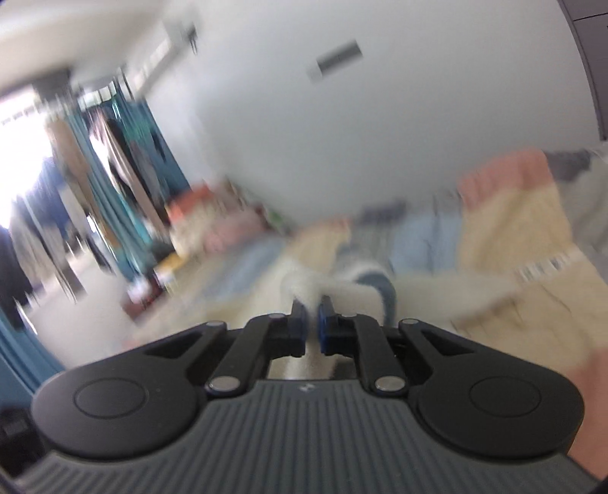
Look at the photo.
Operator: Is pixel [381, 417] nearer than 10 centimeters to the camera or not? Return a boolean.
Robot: true
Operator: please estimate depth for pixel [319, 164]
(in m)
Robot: Measured from the camera, pixel [319, 164] is 1.857 meters away.
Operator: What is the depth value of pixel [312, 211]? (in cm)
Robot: In this image, the depth of pixel [312, 211] is roughly 206.0 centimeters.
